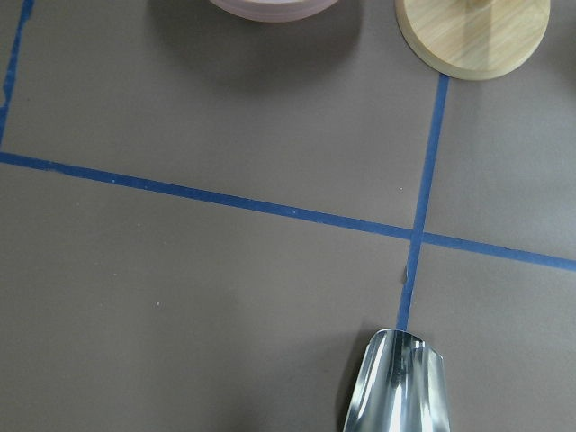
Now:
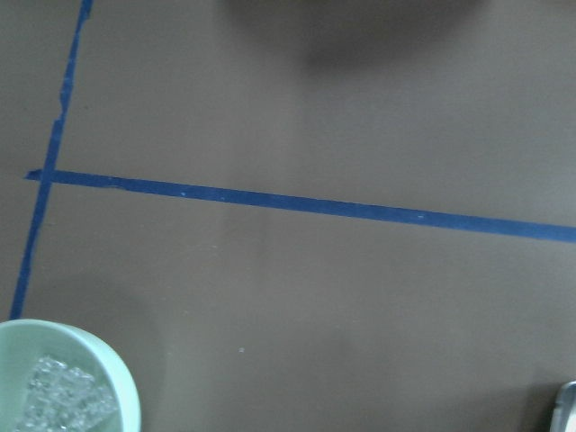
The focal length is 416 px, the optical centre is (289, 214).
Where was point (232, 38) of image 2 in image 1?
[160, 55]
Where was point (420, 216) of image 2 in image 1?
[295, 211]
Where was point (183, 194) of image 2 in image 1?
[113, 181]
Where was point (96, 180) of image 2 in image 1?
[37, 164]
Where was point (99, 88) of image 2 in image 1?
[40, 84]
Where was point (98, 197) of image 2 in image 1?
[39, 178]
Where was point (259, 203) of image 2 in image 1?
[175, 193]
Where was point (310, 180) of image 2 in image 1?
[216, 178]
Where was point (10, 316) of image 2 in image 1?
out of view
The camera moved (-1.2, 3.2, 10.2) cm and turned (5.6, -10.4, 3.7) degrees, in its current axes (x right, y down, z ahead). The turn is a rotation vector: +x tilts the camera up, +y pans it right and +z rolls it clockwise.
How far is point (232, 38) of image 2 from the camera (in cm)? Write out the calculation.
Match in image 1: (160, 55)
Lens distortion: small
With the camera's turn undone = (160, 55) rotated by (-5.6, 10.4, -3.7) degrees = (234, 111)
Disparity in y = 111 - 38 = 73 px
Pixels from centre = 111 - 214 = -103 px
Depth = (focal length * move down - pixels from centre * move ahead) / disparity = (416 * 3.2 - (-103) * 10.2) / 73 = (1331.2 - (-1050.6)) / 73 = 2381.8 / 73 = 32.6 cm
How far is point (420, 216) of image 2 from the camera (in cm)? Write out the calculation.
Match in image 1: (295, 211)
Lens distortion: small
With the camera's turn undone = (295, 211) rotated by (-5.6, 10.4, -3.7) degrees = (373, 249)
Disparity in x = 373 - 420 = -47 px
Pixels from centre = 373 - 289 = 84 px
Depth = (focal length * move right - pixels from centre * move ahead) / disparity = (416 * (-1.2) - 84 * 10.2) / (-47) = (-499.2 - 856.8) / (-47) = -1356 / (-47) = 28.9 cm
